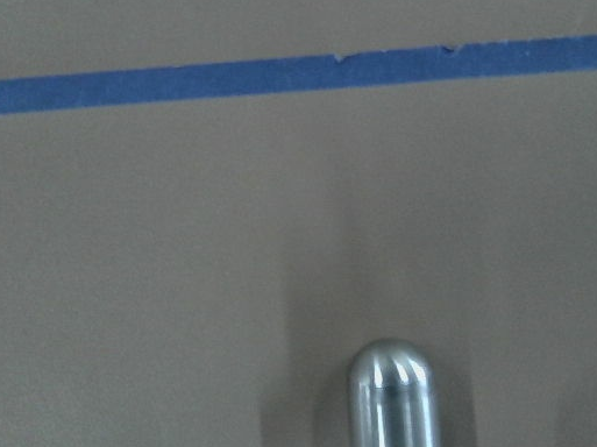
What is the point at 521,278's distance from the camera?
157mm

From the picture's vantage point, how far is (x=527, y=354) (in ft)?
0.52

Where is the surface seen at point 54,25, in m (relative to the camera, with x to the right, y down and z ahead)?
(-0.070, -0.057, 0.159)

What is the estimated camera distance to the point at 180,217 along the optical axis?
0.527ft

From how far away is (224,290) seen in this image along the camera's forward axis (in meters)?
0.16

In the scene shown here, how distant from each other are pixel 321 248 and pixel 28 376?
9.6 cm

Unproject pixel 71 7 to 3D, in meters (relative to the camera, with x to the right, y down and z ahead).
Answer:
(-0.065, -0.062, 0.158)

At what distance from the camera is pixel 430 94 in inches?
6.09

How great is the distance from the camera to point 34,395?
166mm

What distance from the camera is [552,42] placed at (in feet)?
0.50

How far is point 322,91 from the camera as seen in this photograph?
15.6 cm

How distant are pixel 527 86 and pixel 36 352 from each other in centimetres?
16.4

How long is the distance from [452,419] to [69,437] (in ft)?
0.38

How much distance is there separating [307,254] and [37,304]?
0.268ft

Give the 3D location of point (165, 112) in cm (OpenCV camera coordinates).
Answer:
(-3.8, -3.2, 15.9)

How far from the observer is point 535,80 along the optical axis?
15.3 centimetres

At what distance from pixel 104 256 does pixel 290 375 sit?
6.5 centimetres

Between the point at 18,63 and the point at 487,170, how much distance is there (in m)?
0.14
